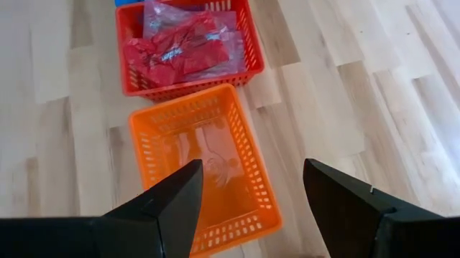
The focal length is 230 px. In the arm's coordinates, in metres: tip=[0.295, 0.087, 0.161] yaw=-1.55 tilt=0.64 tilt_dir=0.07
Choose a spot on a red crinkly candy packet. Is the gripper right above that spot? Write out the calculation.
Red crinkly candy packet: at (185, 49)
Going straight down, the gripper lands at: (248, 185)
Gap right in the image: about -0.071 m
Gap up in the image: about 0.148 m
Image right, in the arm's axes = (cos(yaw), sin(yaw)) = (cos(-1.55), sin(-1.55)) = (0.021, -1.000)
Image up, in the arm's axes = (-sin(yaw), cos(yaw)) = (1.000, 0.021)
Move = gap right * image right + gap up * image up = -0.071 * (0.021, -1.000) + 0.148 * (1.000, 0.021) = (0.147, 0.074) m
New position = tip + move = (0.295, 0.087) + (0.147, 0.074) = (0.442, 0.161) m
Distance to move = sqrt(0.147^2 + 0.074^2) = 0.165 m
Lined up (within 0.02 m)? 0.165 >= 0.02, so no
